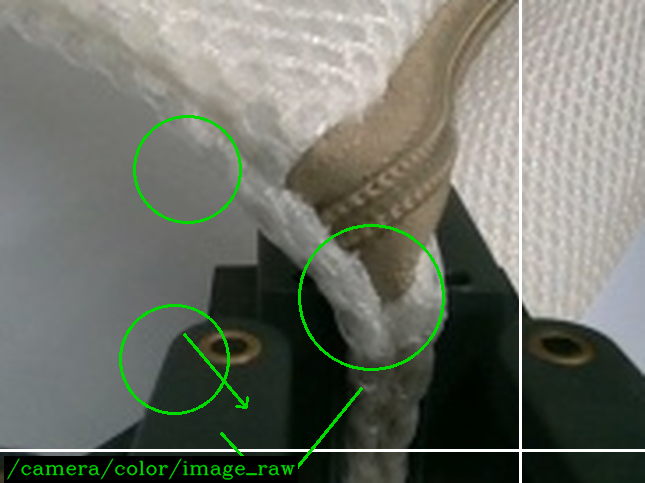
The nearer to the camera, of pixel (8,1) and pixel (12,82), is pixel (8,1).
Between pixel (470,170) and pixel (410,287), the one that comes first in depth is pixel (410,287).
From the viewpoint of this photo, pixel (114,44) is 7.7 centimeters away.
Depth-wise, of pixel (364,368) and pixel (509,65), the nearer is pixel (364,368).
